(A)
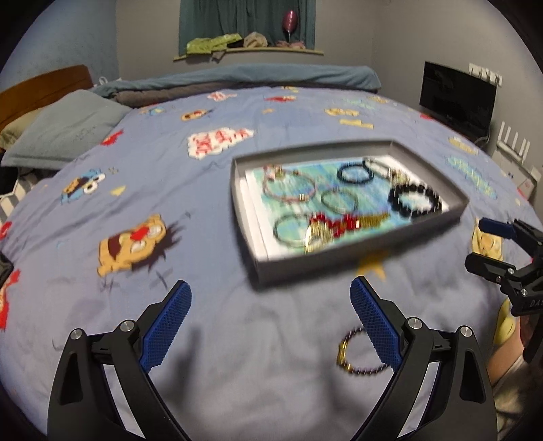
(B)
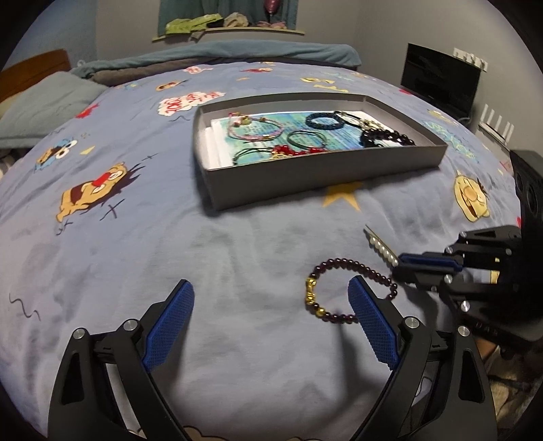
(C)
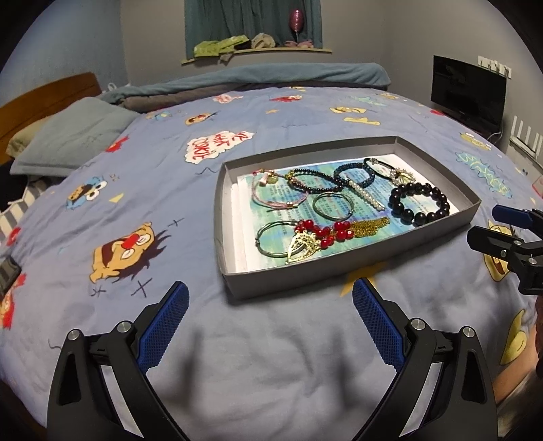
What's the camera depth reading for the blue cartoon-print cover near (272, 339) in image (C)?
138 mm
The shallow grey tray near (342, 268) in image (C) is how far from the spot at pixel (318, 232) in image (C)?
48 mm
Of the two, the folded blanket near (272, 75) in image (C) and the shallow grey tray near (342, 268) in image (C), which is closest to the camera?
The shallow grey tray
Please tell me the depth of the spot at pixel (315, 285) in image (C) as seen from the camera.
162 mm
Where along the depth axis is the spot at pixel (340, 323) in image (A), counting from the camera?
153 mm
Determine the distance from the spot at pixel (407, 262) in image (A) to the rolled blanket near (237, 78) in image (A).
1175 mm
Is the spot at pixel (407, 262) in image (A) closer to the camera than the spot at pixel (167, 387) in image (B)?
No
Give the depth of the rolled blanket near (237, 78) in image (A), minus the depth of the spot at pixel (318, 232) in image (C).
741 mm
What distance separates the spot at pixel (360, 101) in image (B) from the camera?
310 mm
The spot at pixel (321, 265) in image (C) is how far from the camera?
145 mm
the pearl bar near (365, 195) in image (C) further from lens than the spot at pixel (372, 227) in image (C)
Yes
